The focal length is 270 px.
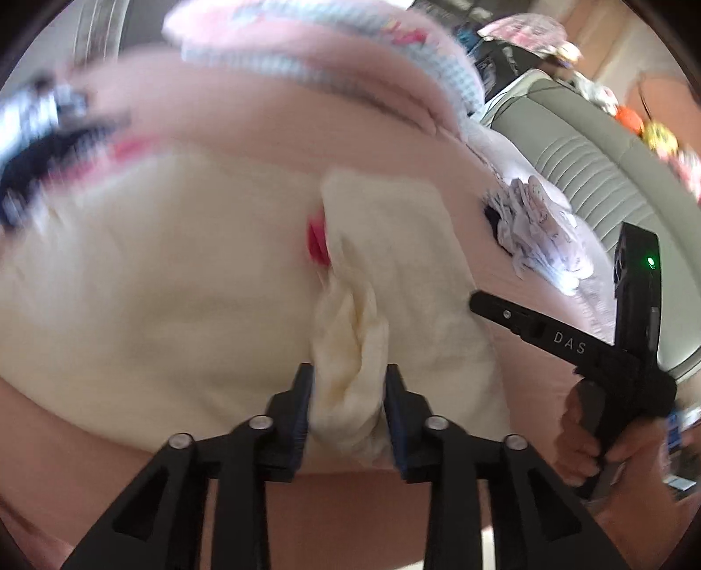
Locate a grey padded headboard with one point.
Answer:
[585,171]

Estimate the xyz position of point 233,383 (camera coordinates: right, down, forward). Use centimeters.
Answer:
(-6.9, 5.8, 14.2)

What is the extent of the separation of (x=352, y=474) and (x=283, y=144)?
1.387 feet

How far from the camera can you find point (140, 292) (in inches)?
5.94

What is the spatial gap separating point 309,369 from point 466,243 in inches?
13.68

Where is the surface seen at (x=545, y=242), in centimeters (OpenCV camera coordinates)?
(32.0, -7.3, 35.8)

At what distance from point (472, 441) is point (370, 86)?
75.7 centimetres

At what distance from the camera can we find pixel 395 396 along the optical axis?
9.7cm

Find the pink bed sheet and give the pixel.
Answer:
[271,144]

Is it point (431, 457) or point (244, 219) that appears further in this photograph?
point (244, 219)

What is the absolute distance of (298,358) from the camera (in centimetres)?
16.8

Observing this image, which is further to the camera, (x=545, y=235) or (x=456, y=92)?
(x=456, y=92)

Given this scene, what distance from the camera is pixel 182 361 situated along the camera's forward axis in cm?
13.6

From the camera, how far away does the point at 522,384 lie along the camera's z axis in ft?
0.849

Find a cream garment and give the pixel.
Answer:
(183, 281)

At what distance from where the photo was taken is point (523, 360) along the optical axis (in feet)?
0.927

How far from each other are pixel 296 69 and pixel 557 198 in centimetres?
94.1

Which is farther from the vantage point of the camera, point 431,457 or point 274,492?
point 274,492

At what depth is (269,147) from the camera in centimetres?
35.4

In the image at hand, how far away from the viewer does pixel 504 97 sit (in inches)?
43.28
